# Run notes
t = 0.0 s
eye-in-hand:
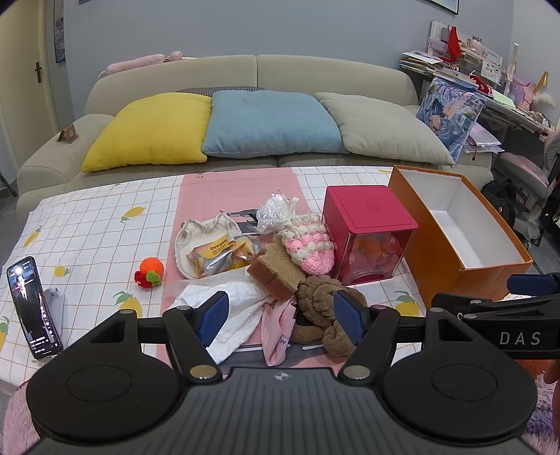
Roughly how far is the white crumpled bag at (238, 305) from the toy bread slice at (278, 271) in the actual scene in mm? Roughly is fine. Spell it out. Sixty-nine millimetres.
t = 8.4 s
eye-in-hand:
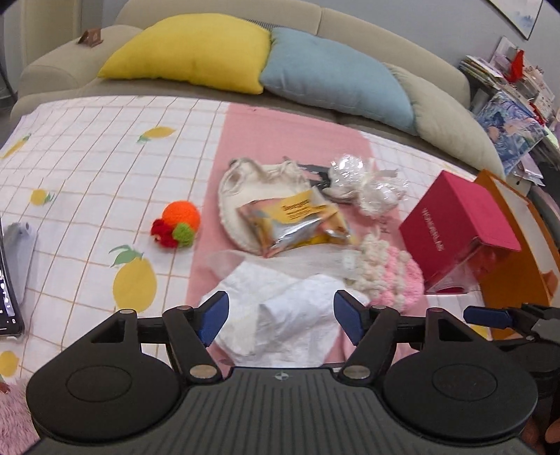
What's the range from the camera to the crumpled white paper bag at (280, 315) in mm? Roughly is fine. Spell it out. One hundred eighty-four millimetres.
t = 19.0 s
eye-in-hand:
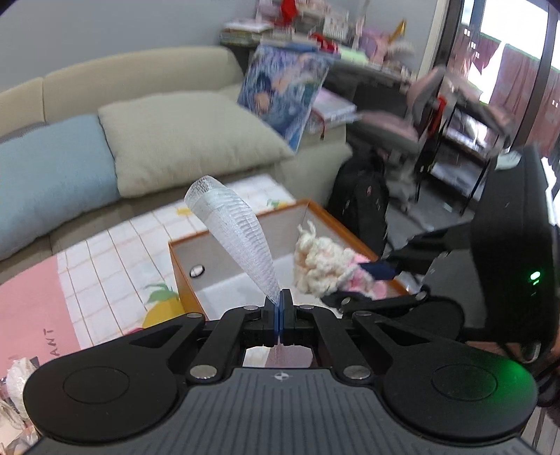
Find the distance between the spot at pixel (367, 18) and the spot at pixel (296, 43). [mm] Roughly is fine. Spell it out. One thousand two hundred fifty-five millimetres.
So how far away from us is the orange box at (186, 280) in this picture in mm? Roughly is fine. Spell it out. Two hundred thirty-nine millimetres.
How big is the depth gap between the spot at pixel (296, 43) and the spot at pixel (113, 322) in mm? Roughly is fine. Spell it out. Five hundred sixty-three millimetres.
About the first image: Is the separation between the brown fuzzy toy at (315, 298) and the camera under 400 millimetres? Yes.
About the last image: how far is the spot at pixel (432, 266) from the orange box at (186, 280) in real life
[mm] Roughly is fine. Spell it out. Two hundred thirteen millimetres.
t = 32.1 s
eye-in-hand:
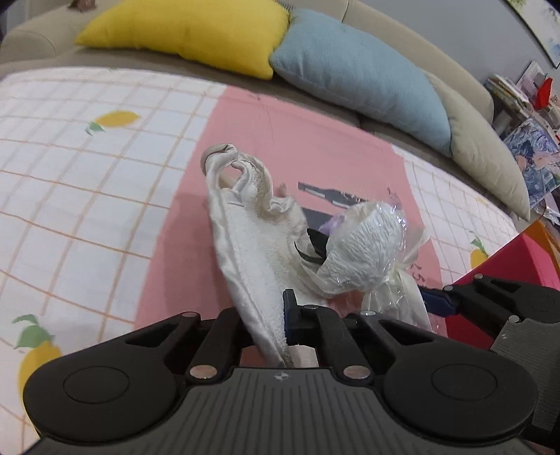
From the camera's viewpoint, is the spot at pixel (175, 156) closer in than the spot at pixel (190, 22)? Yes.
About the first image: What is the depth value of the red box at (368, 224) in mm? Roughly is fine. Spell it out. Three hundred forty-two millimetres.
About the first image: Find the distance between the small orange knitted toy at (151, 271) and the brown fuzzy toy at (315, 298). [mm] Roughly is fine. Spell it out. Two hundred forty-six millimetres.
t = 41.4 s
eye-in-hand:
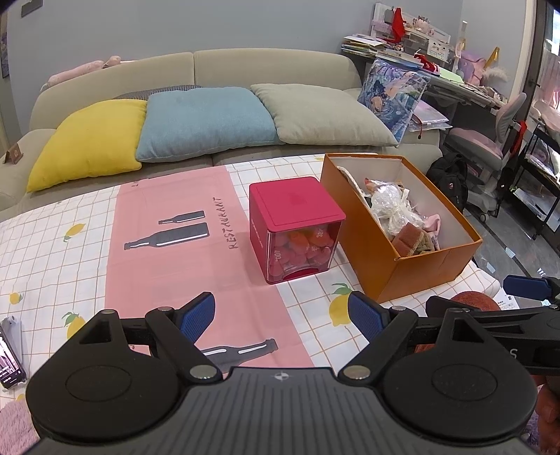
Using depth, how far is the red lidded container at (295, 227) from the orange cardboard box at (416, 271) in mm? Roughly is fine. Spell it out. One hundred ninety-three millimetres.
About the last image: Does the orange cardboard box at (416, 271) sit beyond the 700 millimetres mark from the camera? No.
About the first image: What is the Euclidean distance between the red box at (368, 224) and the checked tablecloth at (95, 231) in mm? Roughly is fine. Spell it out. Five hundred forty-nine millimetres.
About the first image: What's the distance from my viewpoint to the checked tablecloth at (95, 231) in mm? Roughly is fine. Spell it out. Four hundred sixty-nine millimetres.
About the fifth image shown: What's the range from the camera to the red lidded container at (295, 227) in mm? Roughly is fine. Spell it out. Three hundred thirty-seven millimetres.
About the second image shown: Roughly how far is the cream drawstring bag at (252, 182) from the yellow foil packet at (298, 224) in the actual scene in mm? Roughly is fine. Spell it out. One hundred eight millimetres.
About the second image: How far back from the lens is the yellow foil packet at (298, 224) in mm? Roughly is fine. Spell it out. Two hundred forty-nine millimetres.
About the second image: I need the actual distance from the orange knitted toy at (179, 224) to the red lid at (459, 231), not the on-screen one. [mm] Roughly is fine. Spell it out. Two hundred ninety-five millimetres.
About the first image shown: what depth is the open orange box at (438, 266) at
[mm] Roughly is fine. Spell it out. Three hundred forty-seven millimetres.
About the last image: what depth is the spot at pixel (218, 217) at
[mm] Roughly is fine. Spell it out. Five hundred twelve millimetres.
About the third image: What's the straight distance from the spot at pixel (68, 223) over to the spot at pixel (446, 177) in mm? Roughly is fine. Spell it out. One thousand nine hundred ninety-three millimetres.
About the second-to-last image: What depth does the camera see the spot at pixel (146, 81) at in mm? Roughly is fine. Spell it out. Two hundred eighty-nine millimetres.
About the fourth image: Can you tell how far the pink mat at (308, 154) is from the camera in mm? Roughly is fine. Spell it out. Two hundred ninety-six millimetres.
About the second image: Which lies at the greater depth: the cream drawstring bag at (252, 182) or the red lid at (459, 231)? The cream drawstring bag.
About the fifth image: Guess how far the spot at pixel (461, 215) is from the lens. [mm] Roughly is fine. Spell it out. Four hundred one millimetres.
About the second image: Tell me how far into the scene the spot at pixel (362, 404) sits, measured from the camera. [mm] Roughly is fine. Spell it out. Forty-seven millimetres.
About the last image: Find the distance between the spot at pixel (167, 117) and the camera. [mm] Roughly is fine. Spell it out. Six hundred fifty-eight millimetres.
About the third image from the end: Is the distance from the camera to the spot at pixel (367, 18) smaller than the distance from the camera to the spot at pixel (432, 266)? No.
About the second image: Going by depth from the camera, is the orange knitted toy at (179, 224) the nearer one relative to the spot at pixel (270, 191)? Yes.
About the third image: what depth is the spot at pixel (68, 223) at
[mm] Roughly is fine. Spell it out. Three hundred ninety-four millimetres.
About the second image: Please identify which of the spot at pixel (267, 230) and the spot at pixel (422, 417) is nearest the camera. The spot at pixel (422, 417).
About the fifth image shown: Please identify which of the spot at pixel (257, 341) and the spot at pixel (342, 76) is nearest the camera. The spot at pixel (257, 341).
